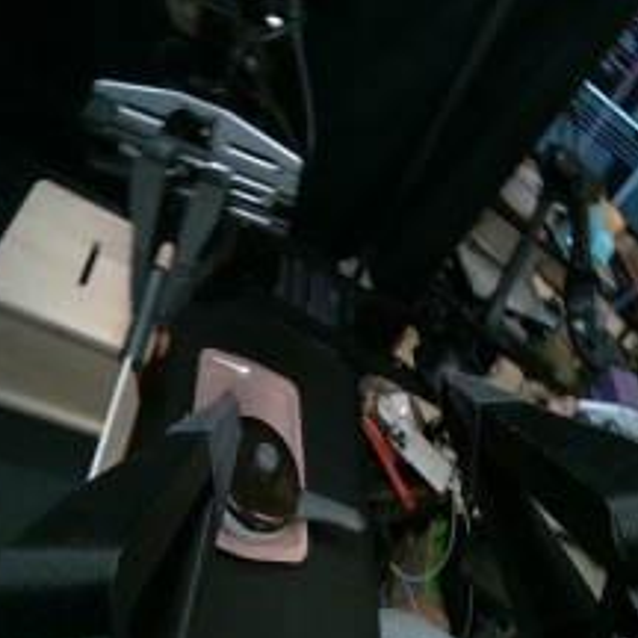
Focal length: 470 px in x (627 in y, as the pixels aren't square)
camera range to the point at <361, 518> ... 21.3 inches.
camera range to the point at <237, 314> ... 26.6 inches.
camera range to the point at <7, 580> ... 2.8 inches.
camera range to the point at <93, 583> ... 2.8 inches.
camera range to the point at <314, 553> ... 20.7 inches.
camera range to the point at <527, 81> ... 27.3 inches.
